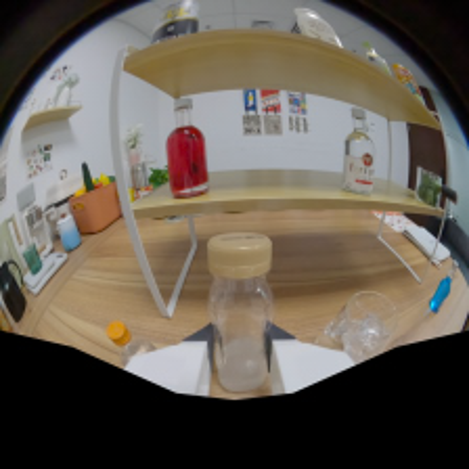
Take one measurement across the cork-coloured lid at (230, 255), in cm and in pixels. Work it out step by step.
Actual size ≈ 3.1 cm
Edges: (208, 255), (271, 255)
Size in the image = 271 − 208 = 63 px
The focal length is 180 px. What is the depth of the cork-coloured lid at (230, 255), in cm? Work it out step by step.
Depth = focal length × actual size ÷ size in the image = 180 × 3.1 ÷ 63 = 8.9 cm
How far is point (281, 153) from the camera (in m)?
1.77
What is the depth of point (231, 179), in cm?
24.2
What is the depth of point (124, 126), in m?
1.04
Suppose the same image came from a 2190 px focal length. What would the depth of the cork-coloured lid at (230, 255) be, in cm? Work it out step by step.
Depth = focal length × actual size ÷ size in the image = 2190 × 3.1 ÷ 63 = 107.8 cm
